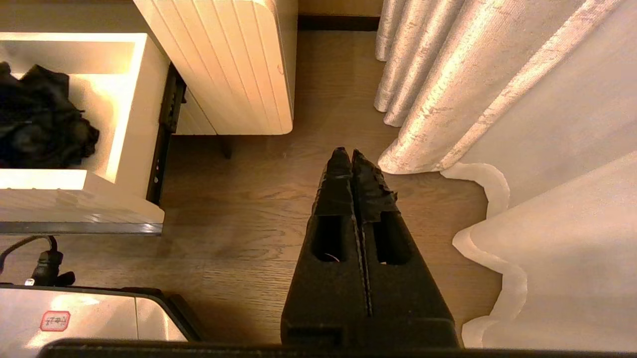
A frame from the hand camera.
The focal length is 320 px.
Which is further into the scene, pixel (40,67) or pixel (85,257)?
pixel (85,257)
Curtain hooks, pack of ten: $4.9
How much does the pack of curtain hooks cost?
$4.9
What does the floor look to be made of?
The floor looks like it is made of wood or a wood-look material.
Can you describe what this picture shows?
A black gripper points down over a brown floor, with an open white drawer holding dark fabric on the left and pale curtains on the right.
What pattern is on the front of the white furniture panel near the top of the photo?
Straight parallel grooves
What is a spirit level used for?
A spirit level is used to check whether a surface is perfectly horizontal or vertical.
